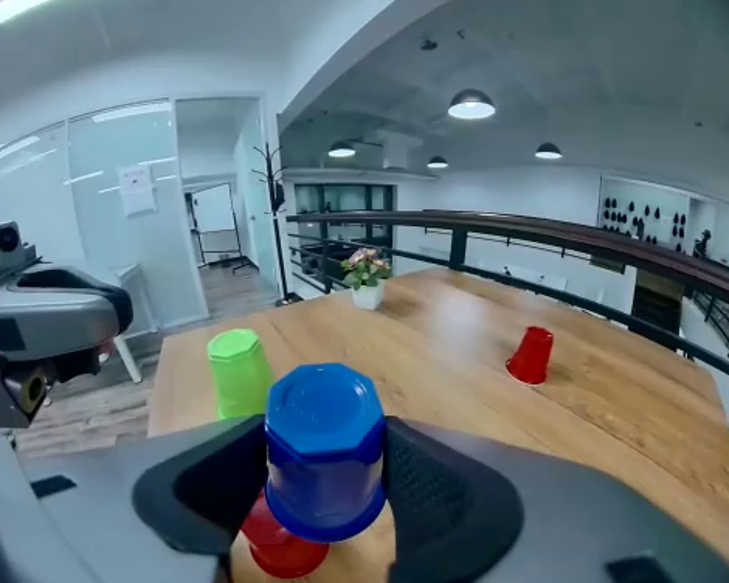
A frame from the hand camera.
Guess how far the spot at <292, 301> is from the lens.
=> The camera is 251.8 centimetres from the spot at <292, 301>.
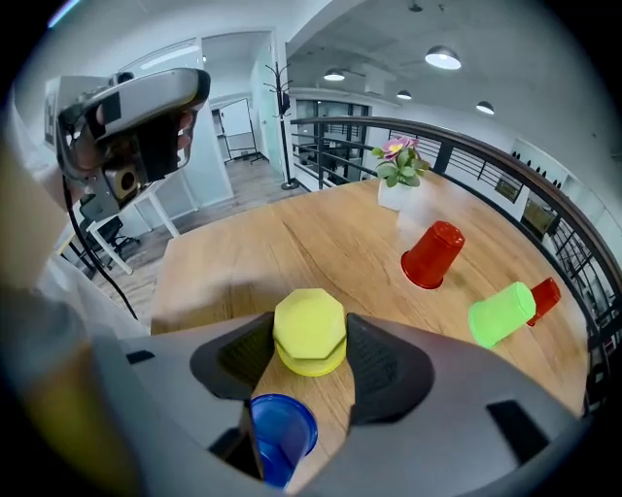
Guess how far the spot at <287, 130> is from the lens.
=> The camera is 169.7 centimetres from the spot at <287, 130>.
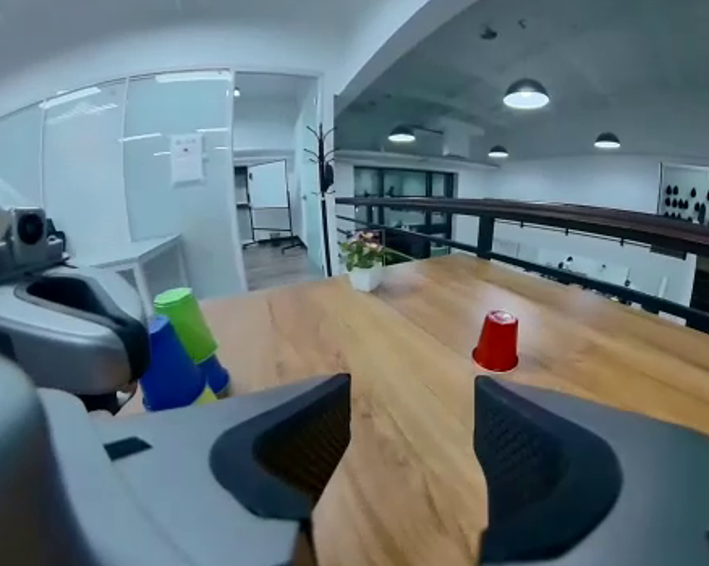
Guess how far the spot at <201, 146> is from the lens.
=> The camera is 207.9 centimetres from the spot at <201, 146>.
